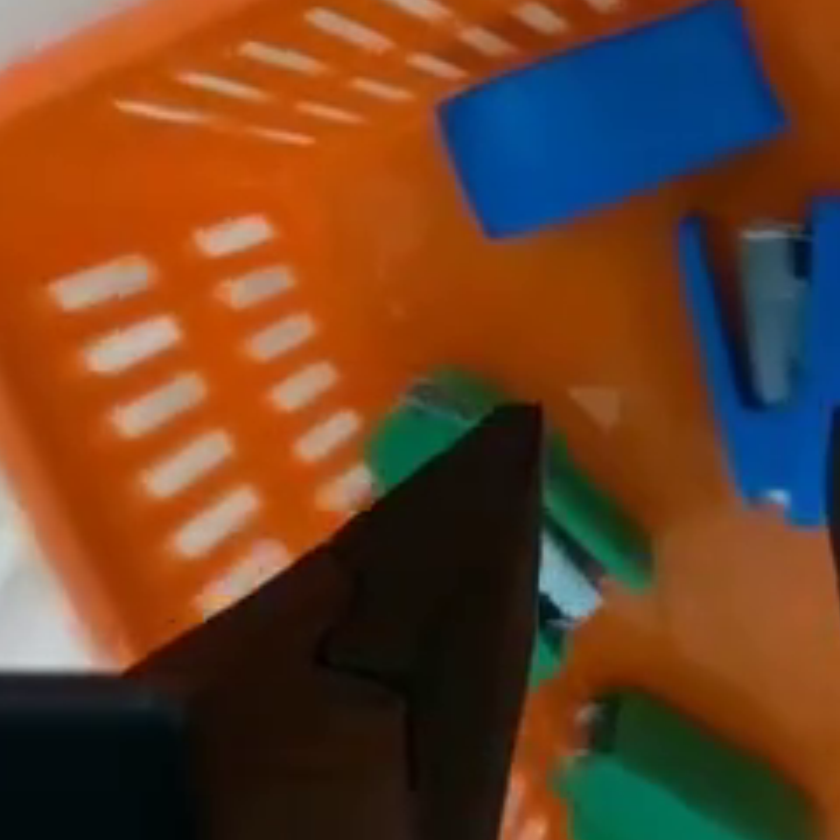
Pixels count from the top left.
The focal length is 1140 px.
Prompt: To bring the flat blue block at x=600, y=113 to the blue staple remover, should the robot move it toward the left or the right side of the image?
(a) left
(b) right
Response: b

Prompt: Is the width of the flat blue block at x=600, y=113 larger than 7 mm?
(a) Yes
(b) No
Response: a

Prompt: If you start at the flat blue block at x=600, y=113 and move toward the blue staple remover in the picture, do you go down or up?
(a) down
(b) up
Response: a

